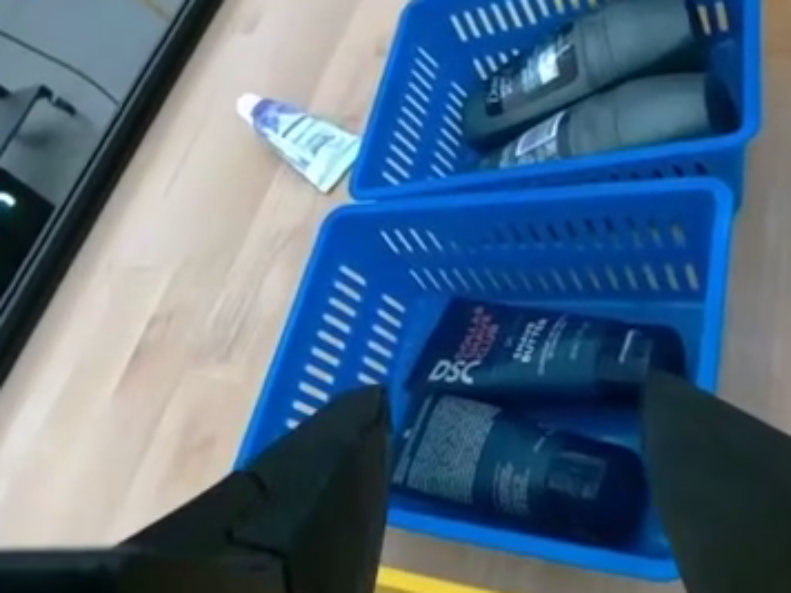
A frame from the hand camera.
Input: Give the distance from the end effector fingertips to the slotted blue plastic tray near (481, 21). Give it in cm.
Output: 25.2 cm
